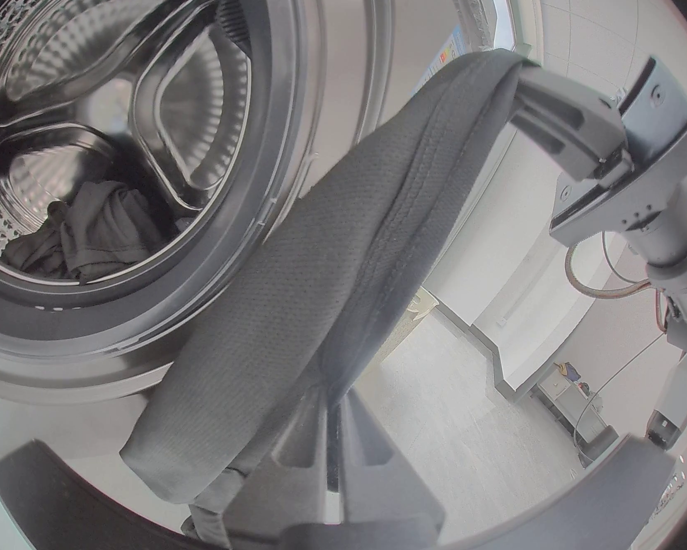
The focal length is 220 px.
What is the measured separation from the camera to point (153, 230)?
183mm

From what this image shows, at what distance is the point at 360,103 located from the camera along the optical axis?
0.135m

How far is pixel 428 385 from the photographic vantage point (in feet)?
3.056

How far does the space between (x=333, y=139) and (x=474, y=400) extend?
143.5 cm

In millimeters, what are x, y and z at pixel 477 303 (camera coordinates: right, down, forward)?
(1356, 291, 1976)

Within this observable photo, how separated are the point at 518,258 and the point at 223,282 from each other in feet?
7.705

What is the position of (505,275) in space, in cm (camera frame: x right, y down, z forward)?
(155.9, 0.8, 179.9)

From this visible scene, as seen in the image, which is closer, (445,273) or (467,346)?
(467,346)

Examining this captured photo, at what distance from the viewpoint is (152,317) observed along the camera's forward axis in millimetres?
130

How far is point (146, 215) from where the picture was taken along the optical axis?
0.581 ft

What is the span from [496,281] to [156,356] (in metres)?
2.380

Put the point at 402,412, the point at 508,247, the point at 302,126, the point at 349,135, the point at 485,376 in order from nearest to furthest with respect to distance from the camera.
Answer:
the point at 302,126
the point at 349,135
the point at 402,412
the point at 485,376
the point at 508,247

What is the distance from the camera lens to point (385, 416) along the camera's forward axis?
0.637 meters

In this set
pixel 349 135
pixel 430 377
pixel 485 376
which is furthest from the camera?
pixel 485 376

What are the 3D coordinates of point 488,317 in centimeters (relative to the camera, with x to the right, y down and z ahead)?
(159.3, 46.2, 210.6)

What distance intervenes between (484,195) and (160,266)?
2.398 meters

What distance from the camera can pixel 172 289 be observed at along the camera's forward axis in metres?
0.139

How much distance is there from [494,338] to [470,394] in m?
1.351

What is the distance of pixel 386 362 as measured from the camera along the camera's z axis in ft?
2.988

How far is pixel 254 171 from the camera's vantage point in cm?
12.3

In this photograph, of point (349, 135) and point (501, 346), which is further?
point (501, 346)

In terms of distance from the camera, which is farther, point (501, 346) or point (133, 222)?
point (501, 346)
